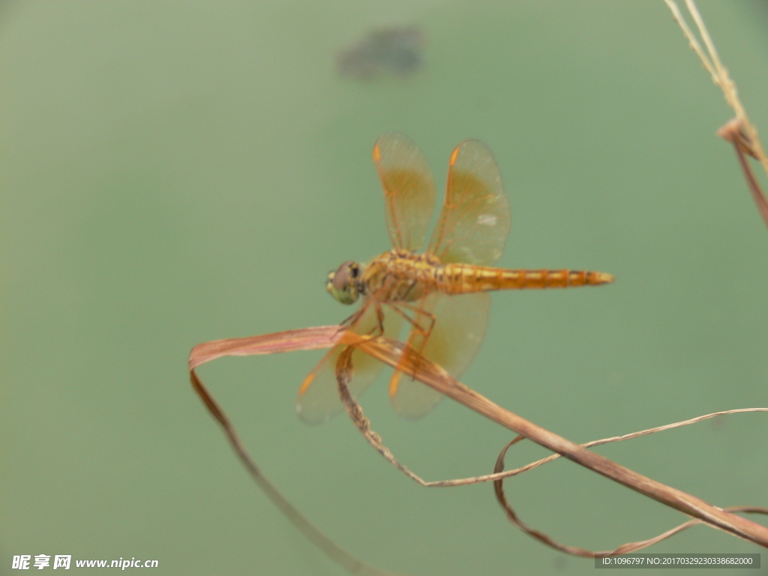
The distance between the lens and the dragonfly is 97mm.
